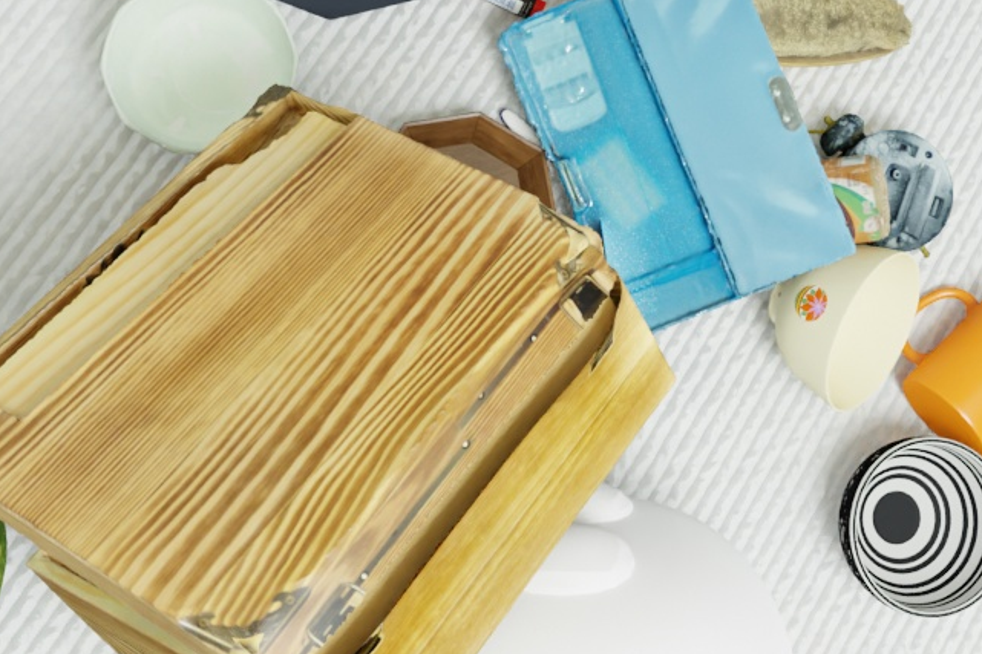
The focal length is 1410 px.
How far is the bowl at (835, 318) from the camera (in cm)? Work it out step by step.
Endpoints: (857, 248), (856, 407)
Physical span ~ 11.1 cm
Span in pixels = sqrt((857 - 856)**2 + (407 - 248)**2) = 159 px
Distance = focal length * physical span / span in pixels = 1410 * 11.1 / 159 = 98.4 cm
